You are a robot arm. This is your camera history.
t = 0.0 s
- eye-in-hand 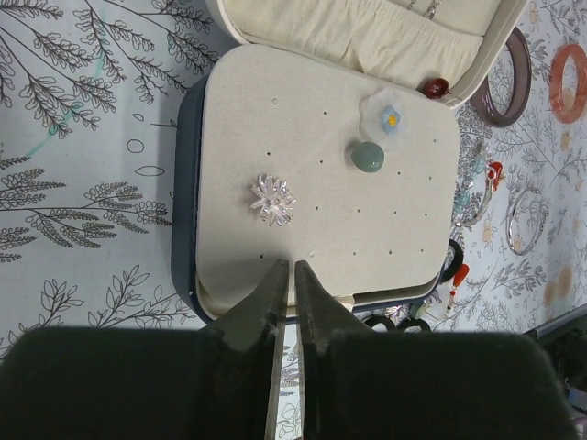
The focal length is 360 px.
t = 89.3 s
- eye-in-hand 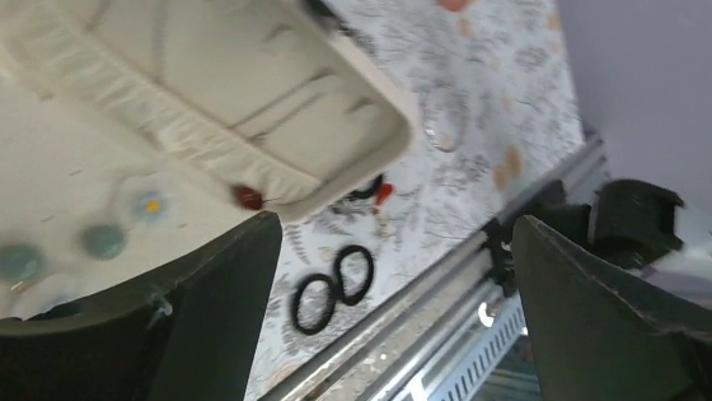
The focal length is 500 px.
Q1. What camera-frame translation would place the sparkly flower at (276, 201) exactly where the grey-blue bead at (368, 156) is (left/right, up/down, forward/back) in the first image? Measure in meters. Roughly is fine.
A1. right by 0.04, then up by 0.02, then forward by 0.02

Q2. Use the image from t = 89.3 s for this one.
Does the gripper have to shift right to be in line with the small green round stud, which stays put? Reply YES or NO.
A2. NO.

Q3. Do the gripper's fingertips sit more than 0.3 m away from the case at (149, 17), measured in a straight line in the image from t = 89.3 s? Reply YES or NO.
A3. NO.

